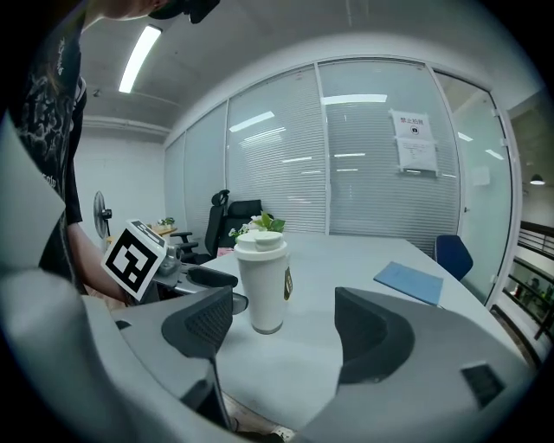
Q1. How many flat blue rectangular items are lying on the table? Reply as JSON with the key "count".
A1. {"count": 1}

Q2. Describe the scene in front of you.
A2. A white lidded cup stands on a pale table between the two dark-padded jaws of the gripper, with a flat blue item lying farther to the right. A person in dark clothing is on the left near a black-and-white square marker, and behind the table are office chairs and glass partition walls with blinds.

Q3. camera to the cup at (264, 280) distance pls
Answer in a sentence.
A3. The range from the camera to the cup at (264, 280) is 19.0 cm.

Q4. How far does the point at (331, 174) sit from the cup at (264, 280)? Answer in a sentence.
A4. The estimated distance from the point at (331, 174) to the cup at (264, 280) is 97.8 cm.

